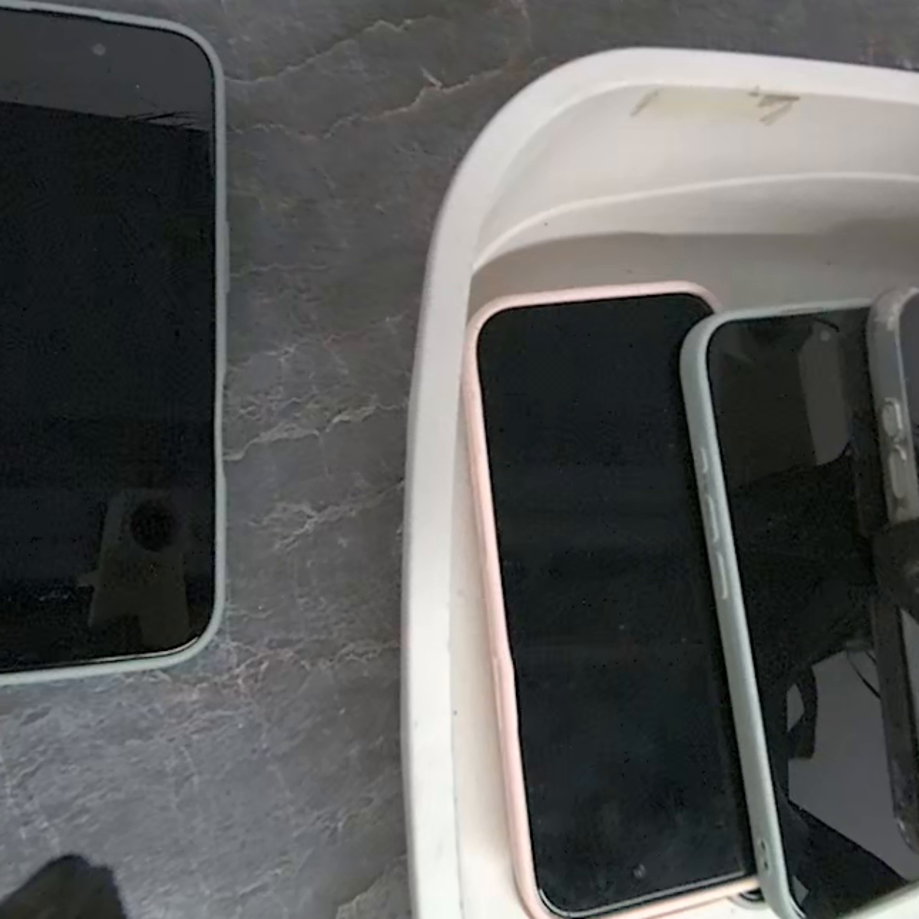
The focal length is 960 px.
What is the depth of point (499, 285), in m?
0.272
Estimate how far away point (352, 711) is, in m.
0.248
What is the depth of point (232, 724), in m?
0.237
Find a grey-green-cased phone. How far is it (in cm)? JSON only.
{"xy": [40, 339], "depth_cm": 22.6}
